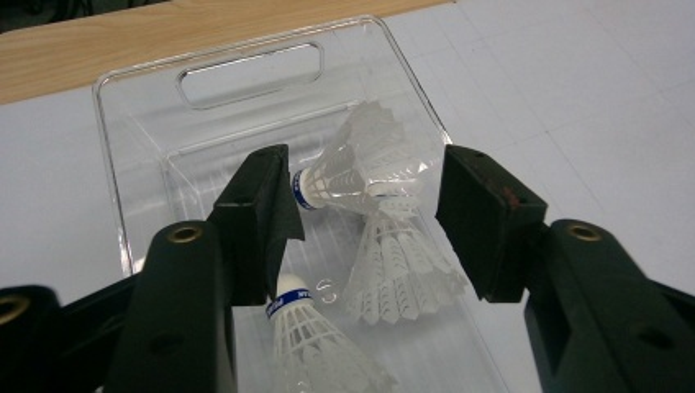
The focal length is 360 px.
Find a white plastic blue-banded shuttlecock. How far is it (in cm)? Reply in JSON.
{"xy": [361, 179], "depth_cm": 16.6}
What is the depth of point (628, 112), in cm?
29.0
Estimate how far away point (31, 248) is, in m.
0.214
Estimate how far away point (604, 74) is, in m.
0.305
